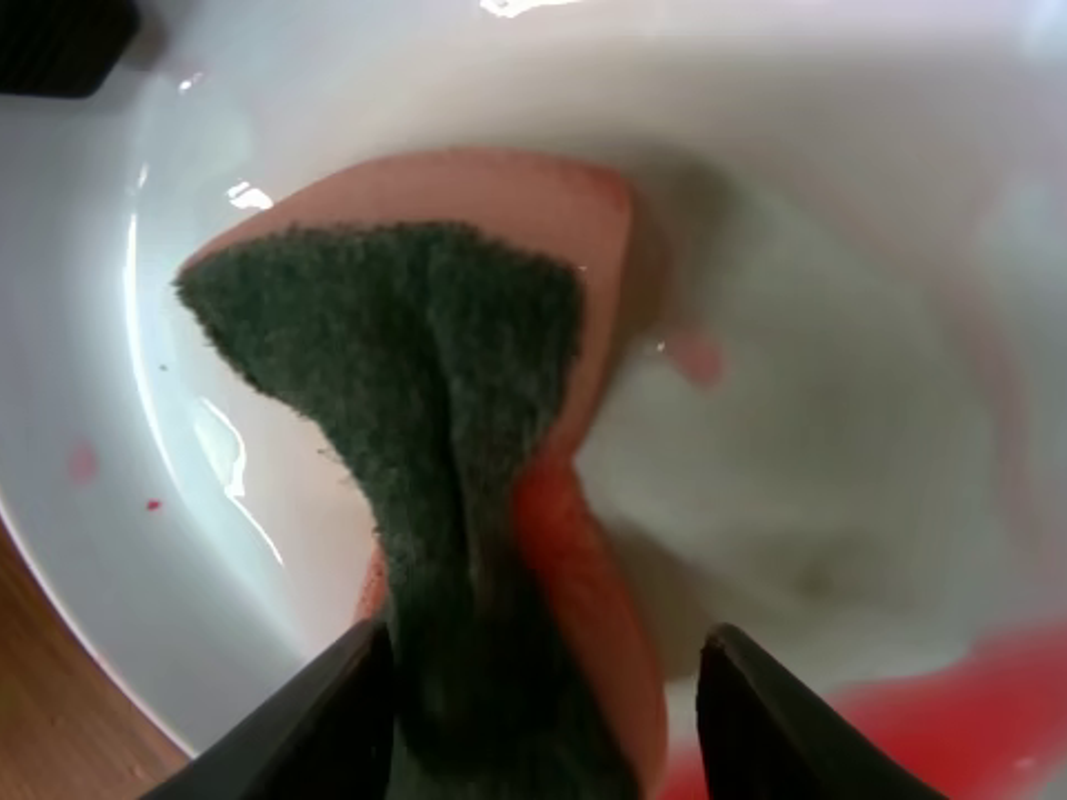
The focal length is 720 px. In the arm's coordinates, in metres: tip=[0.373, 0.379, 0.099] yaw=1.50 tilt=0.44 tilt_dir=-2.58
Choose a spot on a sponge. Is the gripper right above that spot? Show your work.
Sponge: pixel (439, 401)
Where the gripper would land: (541, 662)
Gap right in the image ≈ -0.007 m
Gap up in the image ≈ 0.036 m
Image right, in the arm's axes = (cos(yaw), sin(yaw)) = (cos(1.50), sin(1.50)) = (0.071, 0.997)
Image up, in the arm's axes = (-sin(yaw), cos(yaw)) = (-0.997, 0.071)
Move = gap right × image right + gap up × image up = -0.007 × (0.071, 0.997) + 0.036 × (-0.997, 0.071) = (-0.036, -0.004) m
New position = tip + move = (0.373, 0.379) + (-0.036, -0.004) = (0.337, 0.375) m
Length of the move = √((-0.036)² + (-0.004)²) = 0.036 m
Lined up (within 0.02 m)? 0.036 ≥ 0.02, so no
